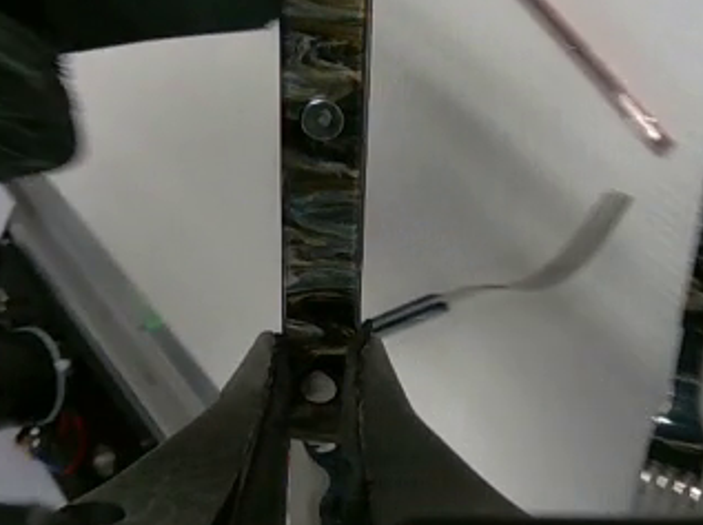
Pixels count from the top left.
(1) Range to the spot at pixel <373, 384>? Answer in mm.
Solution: 114 millimeters.
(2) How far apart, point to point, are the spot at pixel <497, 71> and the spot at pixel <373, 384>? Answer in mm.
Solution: 299 millimeters.
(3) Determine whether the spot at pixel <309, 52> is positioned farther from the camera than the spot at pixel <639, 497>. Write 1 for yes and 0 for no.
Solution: 0
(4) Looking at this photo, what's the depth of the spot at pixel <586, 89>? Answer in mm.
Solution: 363 millimeters.
